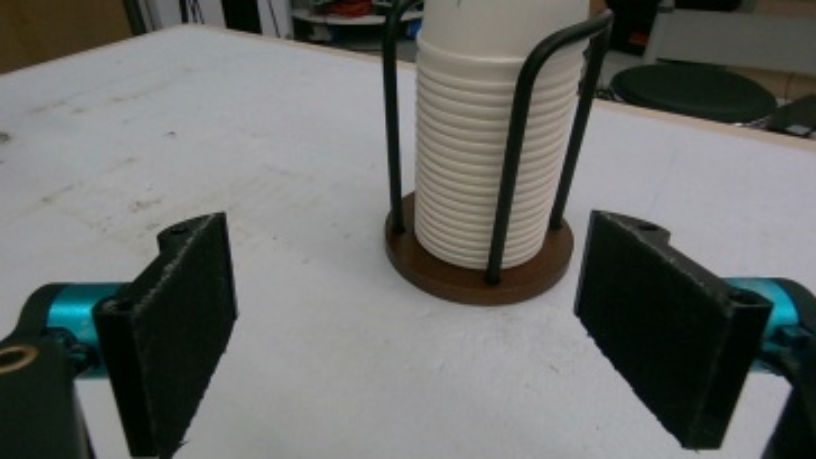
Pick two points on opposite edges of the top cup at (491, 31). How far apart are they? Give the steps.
Actual size ≈ 5.4 cm
Edge pixels: (422, 31), (552, 31)
Apparent size = 552 - 422 = 130 px
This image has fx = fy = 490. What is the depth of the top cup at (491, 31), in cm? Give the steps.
Distance = focal length × actual size / apparent size = 490 × 5.4 / 130 = 20.4 cm
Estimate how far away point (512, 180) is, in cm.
20.6
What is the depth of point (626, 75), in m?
1.110
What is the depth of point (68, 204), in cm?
33.9
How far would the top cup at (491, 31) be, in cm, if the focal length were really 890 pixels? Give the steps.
Distance = focal length × actual size / apparent size = 890 × 5.4 / 130 = 37.0 cm
